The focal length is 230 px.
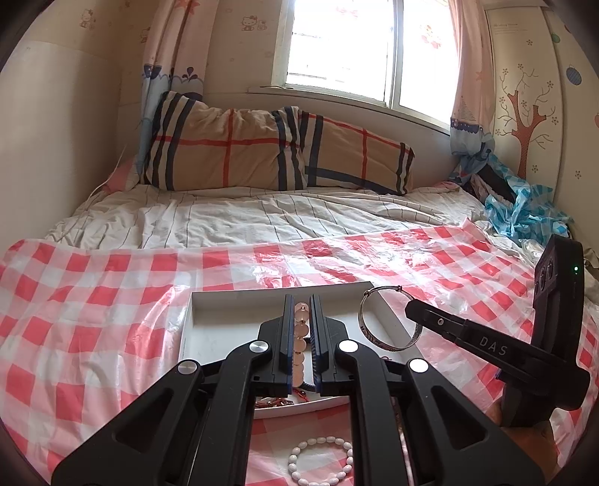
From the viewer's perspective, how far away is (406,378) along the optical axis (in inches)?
2.51

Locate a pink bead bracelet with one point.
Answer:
(300, 331)

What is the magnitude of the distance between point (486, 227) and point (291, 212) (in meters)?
0.885

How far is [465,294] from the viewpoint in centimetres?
37.3

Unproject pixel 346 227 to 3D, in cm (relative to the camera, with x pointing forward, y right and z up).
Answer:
(67.4, 14.3, 4.8)

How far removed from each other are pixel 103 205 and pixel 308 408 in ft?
2.719

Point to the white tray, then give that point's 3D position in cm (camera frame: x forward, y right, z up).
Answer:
(210, 299), at (31.9, -13.0, -8.3)

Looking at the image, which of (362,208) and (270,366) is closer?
(270,366)

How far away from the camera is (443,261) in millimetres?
525

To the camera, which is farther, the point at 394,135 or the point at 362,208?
the point at 394,135

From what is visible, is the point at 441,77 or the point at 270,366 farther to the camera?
the point at 441,77

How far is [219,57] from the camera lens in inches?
29.23

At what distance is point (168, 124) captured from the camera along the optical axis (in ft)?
2.226

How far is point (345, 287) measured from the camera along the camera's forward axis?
0.368 metres

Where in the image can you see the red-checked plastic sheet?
(94, 284)

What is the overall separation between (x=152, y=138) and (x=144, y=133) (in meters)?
0.044

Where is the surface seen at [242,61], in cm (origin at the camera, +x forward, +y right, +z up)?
(78.2, -25.3, 82.9)

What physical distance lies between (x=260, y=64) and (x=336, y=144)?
52.6 cm

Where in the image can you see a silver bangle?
[389, 322]

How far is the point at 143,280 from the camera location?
14.30 inches

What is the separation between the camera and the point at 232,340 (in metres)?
0.284
